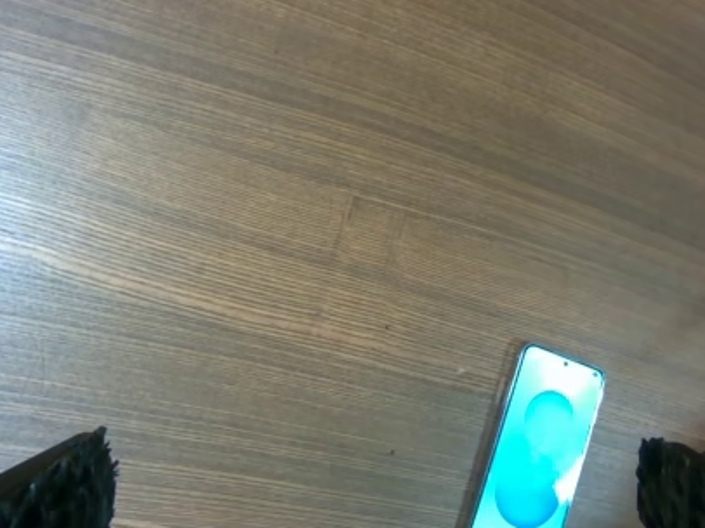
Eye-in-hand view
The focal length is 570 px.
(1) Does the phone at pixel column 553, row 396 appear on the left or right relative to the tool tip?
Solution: right
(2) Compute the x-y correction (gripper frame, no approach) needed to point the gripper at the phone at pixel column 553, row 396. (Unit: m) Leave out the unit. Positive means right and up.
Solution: 0.116, -0.180
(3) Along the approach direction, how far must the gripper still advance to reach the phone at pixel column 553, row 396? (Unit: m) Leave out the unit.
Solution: 0.243
